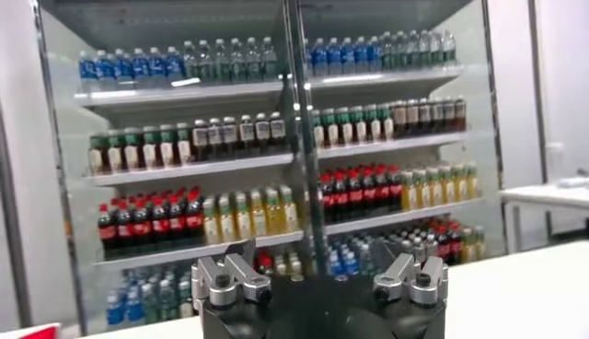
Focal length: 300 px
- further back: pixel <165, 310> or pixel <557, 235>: pixel <557, 235>
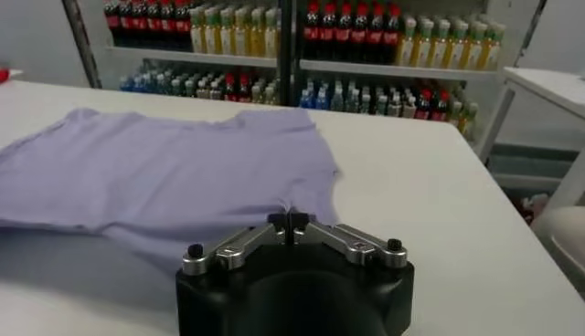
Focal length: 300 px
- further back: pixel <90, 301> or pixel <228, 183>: pixel <228, 183>
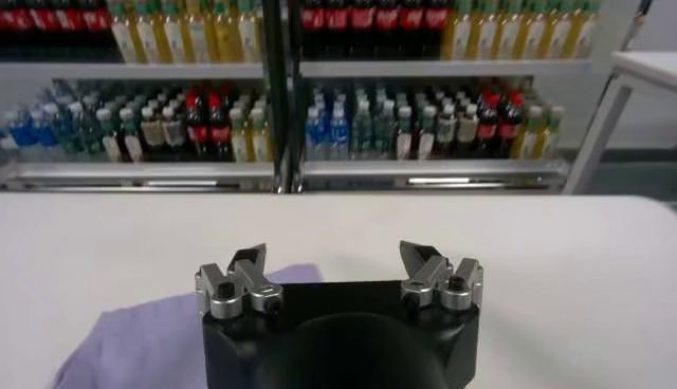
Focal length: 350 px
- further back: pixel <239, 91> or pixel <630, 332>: pixel <239, 91>
